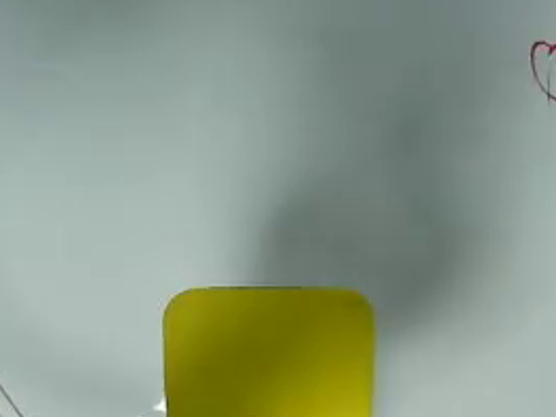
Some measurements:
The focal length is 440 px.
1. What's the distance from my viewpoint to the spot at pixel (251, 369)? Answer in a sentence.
The depth is 9cm.
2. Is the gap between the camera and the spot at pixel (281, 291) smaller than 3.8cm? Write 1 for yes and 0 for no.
0
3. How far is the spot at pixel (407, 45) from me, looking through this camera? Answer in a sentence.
The spot at pixel (407, 45) sits about 21cm away.
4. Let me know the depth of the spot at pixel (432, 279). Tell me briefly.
19cm or so.
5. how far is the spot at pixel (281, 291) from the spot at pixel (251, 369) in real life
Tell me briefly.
2cm
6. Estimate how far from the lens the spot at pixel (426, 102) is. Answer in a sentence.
It's 20cm away.
